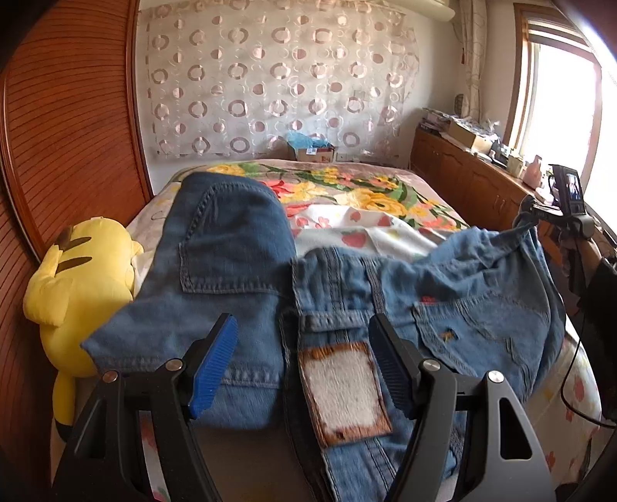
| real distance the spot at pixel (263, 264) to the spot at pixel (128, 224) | 93 cm |
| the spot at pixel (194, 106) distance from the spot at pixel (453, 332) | 204 cm |
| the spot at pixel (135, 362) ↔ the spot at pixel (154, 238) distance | 61 cm |
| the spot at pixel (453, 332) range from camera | 18 cm |
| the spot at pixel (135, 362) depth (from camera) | 12 cm |
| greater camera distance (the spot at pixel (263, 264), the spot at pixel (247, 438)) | the spot at pixel (263, 264) |
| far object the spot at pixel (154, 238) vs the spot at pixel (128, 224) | the spot at pixel (128, 224) |
